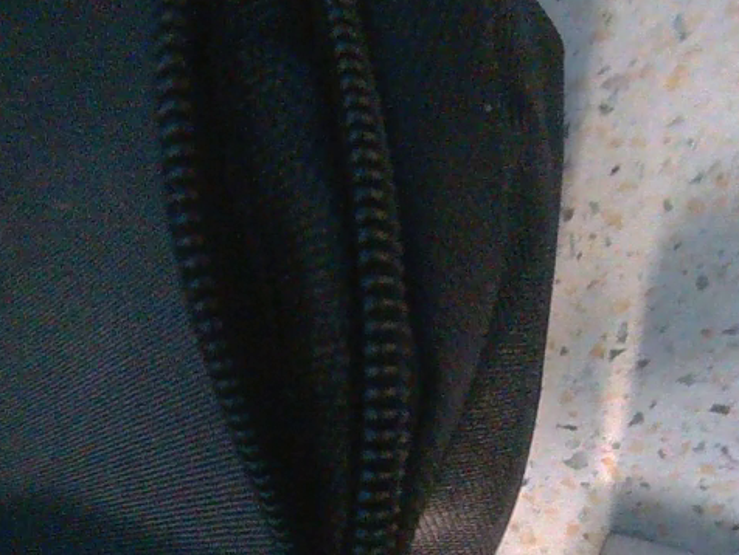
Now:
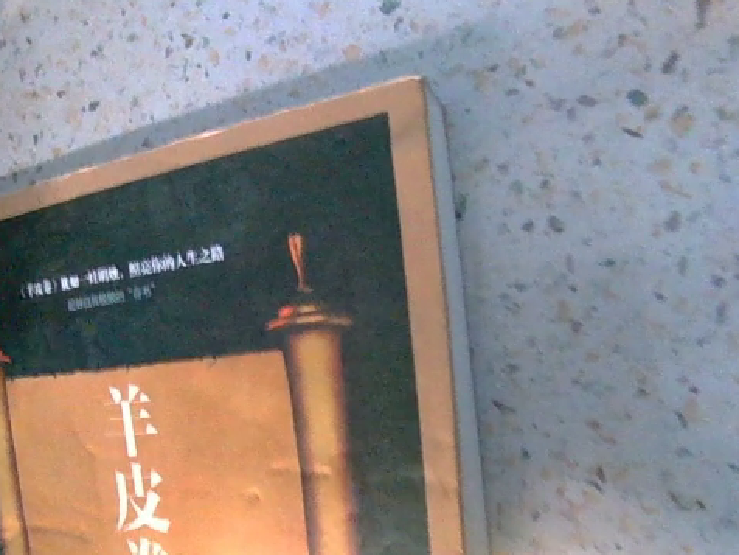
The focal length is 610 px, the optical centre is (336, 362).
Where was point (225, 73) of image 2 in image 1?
[639, 235]
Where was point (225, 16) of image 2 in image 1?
[615, 170]
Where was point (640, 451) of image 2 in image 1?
out of view
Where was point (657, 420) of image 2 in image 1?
out of view
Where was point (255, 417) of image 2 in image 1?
out of view
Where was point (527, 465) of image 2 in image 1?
out of view
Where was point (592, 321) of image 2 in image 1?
out of view
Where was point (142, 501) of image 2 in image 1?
out of view
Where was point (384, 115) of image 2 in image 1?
out of view
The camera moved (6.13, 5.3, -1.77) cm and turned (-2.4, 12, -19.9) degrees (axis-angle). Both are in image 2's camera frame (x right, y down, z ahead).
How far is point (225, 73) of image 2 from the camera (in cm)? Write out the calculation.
Match in image 1: (639, 235)
Lens distortion: small
Without the rotation = (639, 235) rotated by (2.4, -12, 19.9) degrees = (523, 302)
Parallax in x = 523 − 225 = 298 px
Pixels from centre = 523 − 336 = 187 px
Depth = (focal length × move right − pixels from centre × move ahead) / parallax = (610 × 6.13 − 187 × (-1.77)) / 298 = (3739.3 − (-330.99)) / 298 = 4070.29 / 298 = 13.7 cm
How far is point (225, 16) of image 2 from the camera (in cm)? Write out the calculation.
Match in image 1: (615, 170)
Lens distortion: small
Without the rotation = (615, 170) rotated by (2.4, -12, 19.9) degrees = (525, 237)
Parallax in x = 525 − 225 = 300 px
Pixels from centre = 525 − 336 = 189 px
Depth = (focal length × move right − pixels from centre × move ahead) / parallax = (610 × 6.13 − 189 × (-1.77)) / 300 = (3739.3 − (-334.53)) / 300 = 4073.83 / 300 = 13.6 cm
